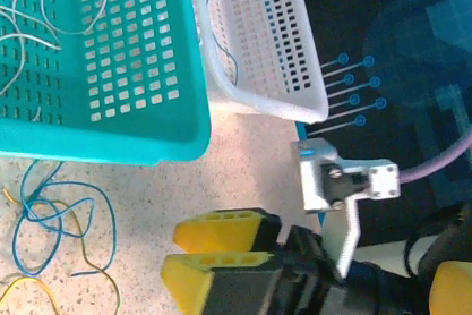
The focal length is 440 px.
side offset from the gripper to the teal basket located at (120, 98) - 7.0 cm left
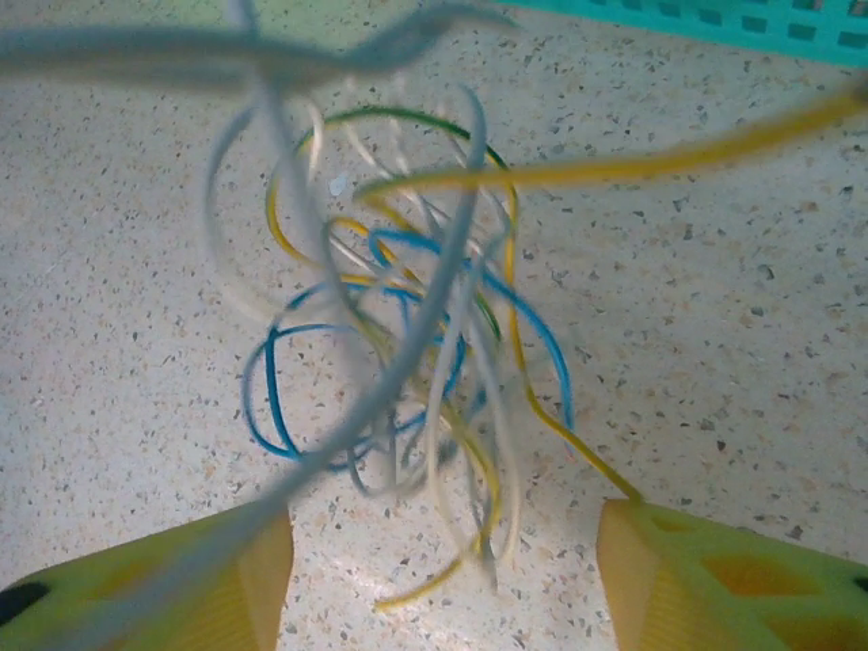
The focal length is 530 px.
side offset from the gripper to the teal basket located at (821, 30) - 8.6 cm right
